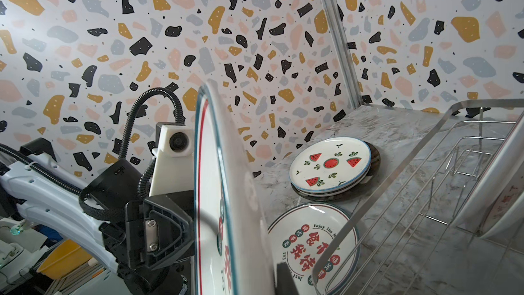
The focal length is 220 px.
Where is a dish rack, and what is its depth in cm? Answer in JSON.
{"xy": [439, 286], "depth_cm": 28.3}
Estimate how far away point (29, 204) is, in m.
0.348
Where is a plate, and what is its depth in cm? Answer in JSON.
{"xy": [333, 163], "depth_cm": 54.3}
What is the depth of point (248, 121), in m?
0.757
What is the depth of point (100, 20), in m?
0.564
